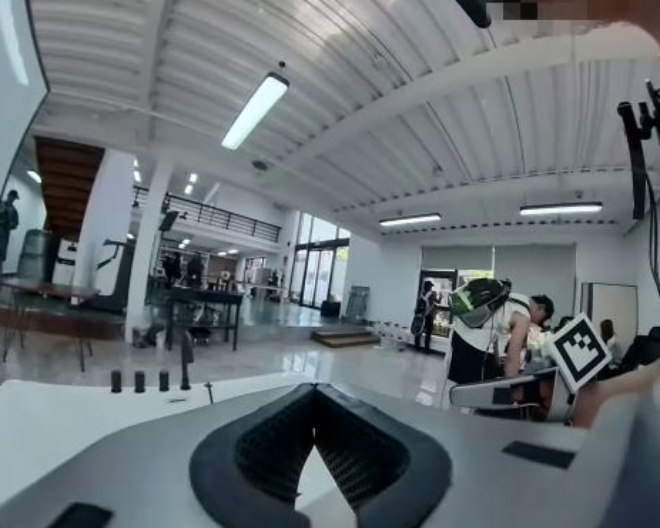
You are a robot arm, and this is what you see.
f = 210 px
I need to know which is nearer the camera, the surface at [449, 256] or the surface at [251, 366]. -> The surface at [251, 366].
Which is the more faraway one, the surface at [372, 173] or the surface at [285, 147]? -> The surface at [372, 173].
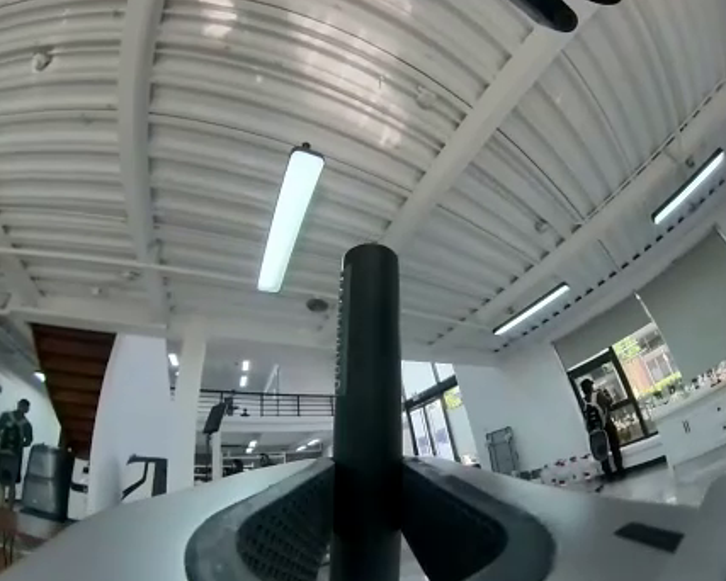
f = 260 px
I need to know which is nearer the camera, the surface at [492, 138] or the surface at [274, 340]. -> The surface at [492, 138].
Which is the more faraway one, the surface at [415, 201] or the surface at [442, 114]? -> The surface at [415, 201].
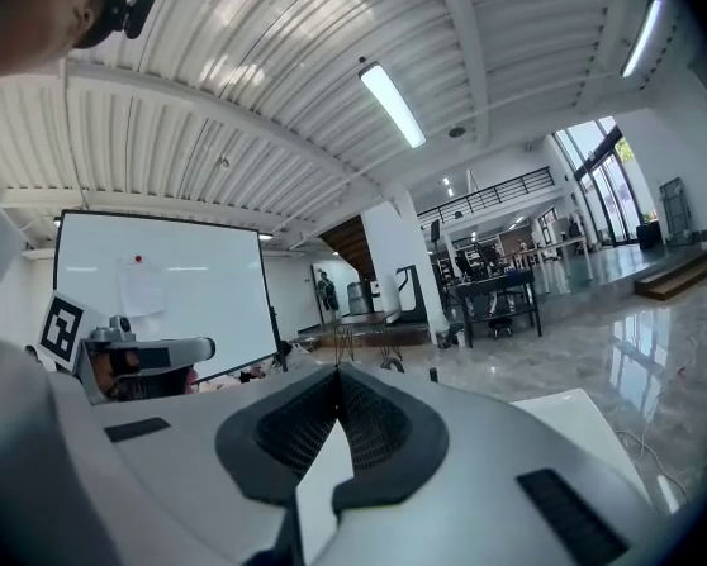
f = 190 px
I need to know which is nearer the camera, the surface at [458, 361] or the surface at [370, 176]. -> The surface at [458, 361].
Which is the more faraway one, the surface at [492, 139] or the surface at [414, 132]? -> The surface at [492, 139].
